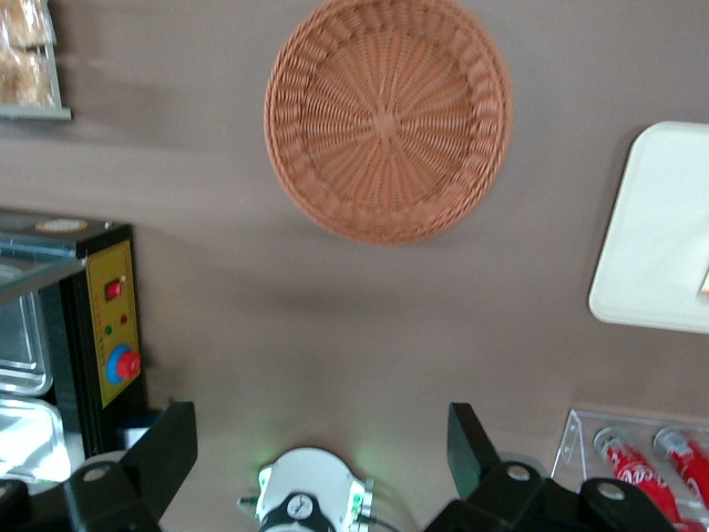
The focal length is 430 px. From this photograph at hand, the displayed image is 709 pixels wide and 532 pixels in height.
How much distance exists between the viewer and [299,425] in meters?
0.73

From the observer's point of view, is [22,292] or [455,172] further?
[455,172]

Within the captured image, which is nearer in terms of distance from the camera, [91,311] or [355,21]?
[355,21]

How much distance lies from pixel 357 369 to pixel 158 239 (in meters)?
0.36

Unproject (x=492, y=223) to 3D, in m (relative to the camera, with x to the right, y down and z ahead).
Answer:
(0.184, -0.066, 0.586)

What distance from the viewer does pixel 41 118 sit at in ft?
1.98

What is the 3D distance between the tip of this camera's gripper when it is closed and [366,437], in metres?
0.60

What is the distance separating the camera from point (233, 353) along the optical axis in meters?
0.70

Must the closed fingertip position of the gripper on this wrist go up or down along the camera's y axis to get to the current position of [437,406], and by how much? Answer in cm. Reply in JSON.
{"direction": "down", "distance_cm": 16.3}

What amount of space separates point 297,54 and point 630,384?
2.146 feet

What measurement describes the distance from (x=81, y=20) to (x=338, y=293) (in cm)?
49.5

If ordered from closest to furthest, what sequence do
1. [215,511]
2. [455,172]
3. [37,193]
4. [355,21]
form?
[355,21] → [455,172] → [37,193] → [215,511]

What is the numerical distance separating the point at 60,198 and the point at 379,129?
48.8 cm

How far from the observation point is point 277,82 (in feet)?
1.66

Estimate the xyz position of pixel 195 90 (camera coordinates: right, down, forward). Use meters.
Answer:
(-0.216, -0.242, 0.570)

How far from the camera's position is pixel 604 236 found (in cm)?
57.5

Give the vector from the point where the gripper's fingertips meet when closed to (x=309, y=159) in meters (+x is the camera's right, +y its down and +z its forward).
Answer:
(-0.051, -0.202, 0.405)

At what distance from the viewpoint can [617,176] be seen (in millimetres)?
549

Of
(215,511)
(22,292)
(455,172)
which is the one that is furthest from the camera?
(215,511)

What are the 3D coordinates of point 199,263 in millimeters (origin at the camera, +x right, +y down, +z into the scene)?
(-239, -13, 652)

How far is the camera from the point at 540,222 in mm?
578

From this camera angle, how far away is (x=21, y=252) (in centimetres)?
53.1

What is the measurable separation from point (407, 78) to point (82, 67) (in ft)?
1.43

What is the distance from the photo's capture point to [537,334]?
630 millimetres

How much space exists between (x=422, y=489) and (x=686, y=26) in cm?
75.3

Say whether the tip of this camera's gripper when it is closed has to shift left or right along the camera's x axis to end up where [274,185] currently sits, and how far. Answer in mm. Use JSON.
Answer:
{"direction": "left", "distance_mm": 104}

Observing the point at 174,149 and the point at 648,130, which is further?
the point at 174,149
